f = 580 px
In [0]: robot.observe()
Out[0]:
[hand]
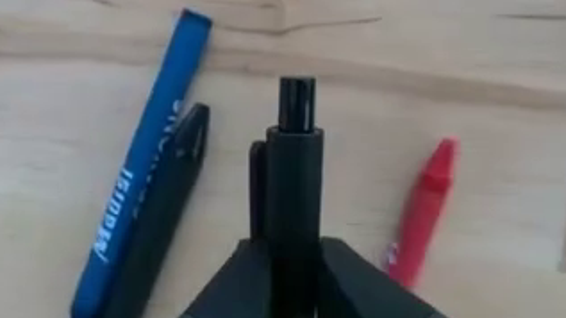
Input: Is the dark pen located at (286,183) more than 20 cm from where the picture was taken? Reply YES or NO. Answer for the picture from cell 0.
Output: NO
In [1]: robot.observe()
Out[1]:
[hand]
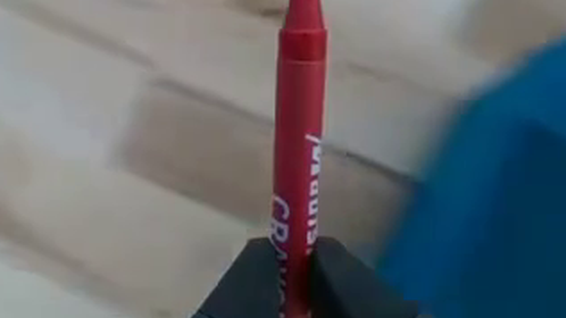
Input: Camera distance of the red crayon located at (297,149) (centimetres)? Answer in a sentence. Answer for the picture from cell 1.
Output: The red crayon located at (297,149) has a depth from the camera of 9.4 cm.
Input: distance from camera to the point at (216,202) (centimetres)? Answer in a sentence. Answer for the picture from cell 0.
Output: Looking through the camera, the point at (216,202) is about 14.1 cm away.
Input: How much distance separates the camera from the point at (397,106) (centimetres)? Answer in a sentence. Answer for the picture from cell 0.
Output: The z-distance from the camera to the point at (397,106) is 14.1 cm.
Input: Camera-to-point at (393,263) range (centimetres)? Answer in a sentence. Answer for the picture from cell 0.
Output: The point at (393,263) lies at roughly 14.4 cm from the camera.
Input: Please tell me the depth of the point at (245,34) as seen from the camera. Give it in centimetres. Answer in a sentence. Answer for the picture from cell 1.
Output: The z-distance from the camera to the point at (245,34) is 22.5 cm.
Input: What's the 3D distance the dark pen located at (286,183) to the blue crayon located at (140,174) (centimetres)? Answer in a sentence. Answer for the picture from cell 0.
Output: The distance from the dark pen located at (286,183) to the blue crayon located at (140,174) is 5.1 cm.
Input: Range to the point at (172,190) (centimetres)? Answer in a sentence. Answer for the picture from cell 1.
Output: The z-distance from the camera to the point at (172,190) is 22.2 cm.
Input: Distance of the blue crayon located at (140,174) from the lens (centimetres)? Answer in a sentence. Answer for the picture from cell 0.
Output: Measured from the camera, the blue crayon located at (140,174) is 13.6 cm away.
